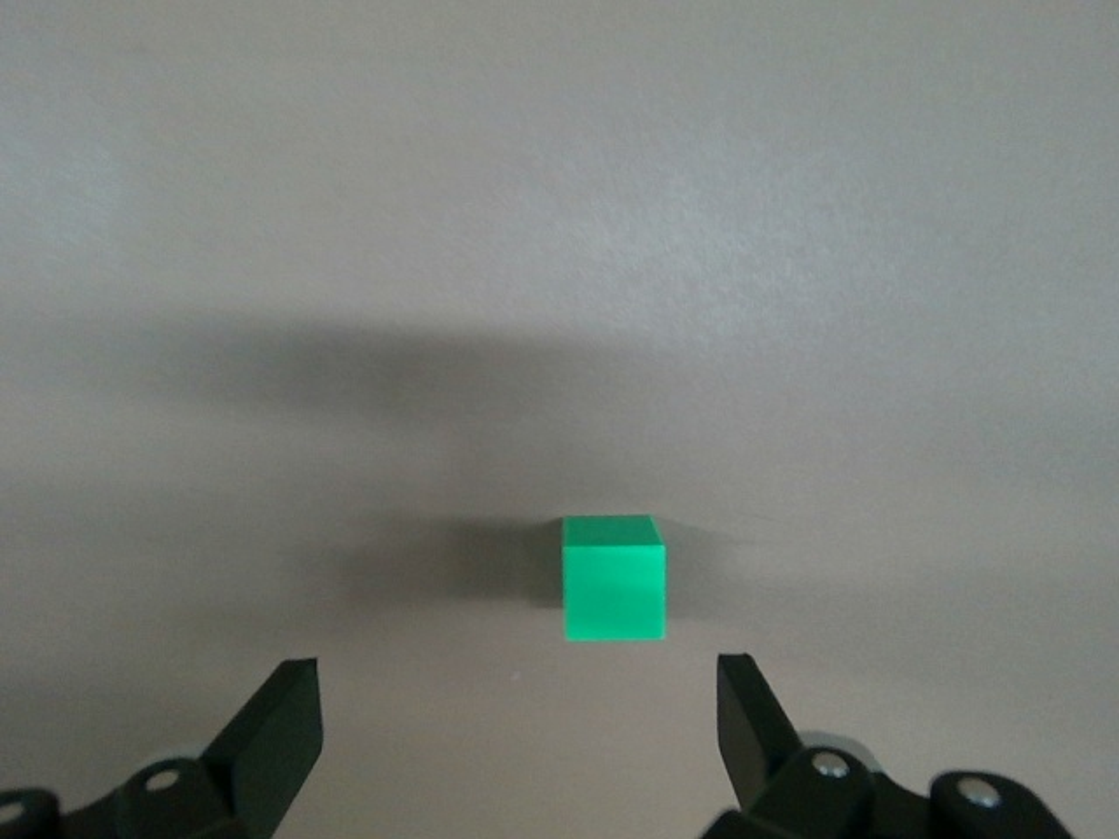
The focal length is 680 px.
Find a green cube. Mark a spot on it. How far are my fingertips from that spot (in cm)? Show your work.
Where the fingertips would meet: pixel (519, 668), depth ≈ 16.4 cm
Green cube: pixel (616, 560), depth ≈ 22.1 cm
Forward = object depth − fingertip depth = 22.1 − 16.4 = 5.7 cm
Right of the fingertips ≈ 2.8 cm
Down from the fingertips ≈ -1.5 cm
Total distance = √(forward² + right² + down²) = √(5.7² + 2.8² + (-1.5)²) = 6.5 cm
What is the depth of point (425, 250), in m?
0.24
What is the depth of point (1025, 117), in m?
0.23
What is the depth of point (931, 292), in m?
0.24
